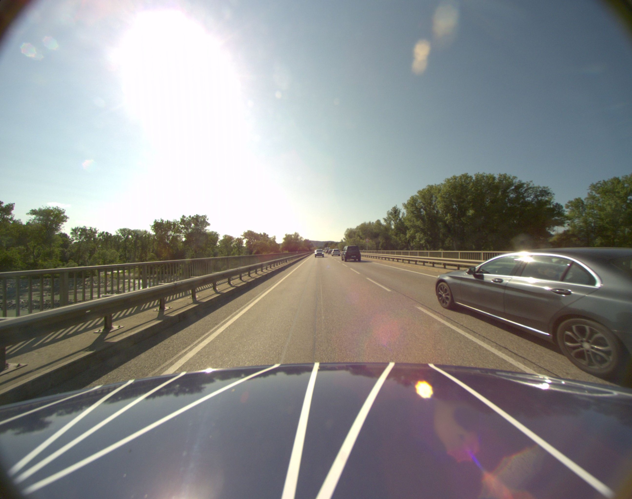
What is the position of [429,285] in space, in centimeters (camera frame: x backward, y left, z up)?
(-904, -457, -137)

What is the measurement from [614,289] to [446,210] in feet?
294

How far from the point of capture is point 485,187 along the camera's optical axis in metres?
74.7

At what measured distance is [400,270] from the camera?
15267 mm

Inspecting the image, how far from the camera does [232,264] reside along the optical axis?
1242 cm

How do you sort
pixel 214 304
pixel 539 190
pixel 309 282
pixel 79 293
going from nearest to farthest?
pixel 79 293, pixel 214 304, pixel 309 282, pixel 539 190

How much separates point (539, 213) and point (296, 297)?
95.6 m

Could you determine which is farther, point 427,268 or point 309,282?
point 427,268

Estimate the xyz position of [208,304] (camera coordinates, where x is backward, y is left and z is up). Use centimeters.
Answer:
(-642, 314, -151)

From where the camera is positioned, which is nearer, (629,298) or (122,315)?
(629,298)

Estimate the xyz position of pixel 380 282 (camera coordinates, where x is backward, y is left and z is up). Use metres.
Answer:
(-10.46, -2.99, -1.43)

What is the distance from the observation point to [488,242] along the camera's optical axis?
73.9 metres

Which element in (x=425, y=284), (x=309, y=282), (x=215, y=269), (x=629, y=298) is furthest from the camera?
(x=309, y=282)

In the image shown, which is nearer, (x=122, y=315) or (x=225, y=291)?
(x=122, y=315)

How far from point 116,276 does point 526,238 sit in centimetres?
10873

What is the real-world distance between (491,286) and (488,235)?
92.3 metres

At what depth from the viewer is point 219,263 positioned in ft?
35.3

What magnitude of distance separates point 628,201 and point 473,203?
2101 inches

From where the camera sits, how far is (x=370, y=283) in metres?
10.1

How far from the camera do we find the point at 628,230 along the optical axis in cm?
7858

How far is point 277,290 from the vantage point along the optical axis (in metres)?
9.38

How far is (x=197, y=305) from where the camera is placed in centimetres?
627

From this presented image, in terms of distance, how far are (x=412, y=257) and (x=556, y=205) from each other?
91159mm
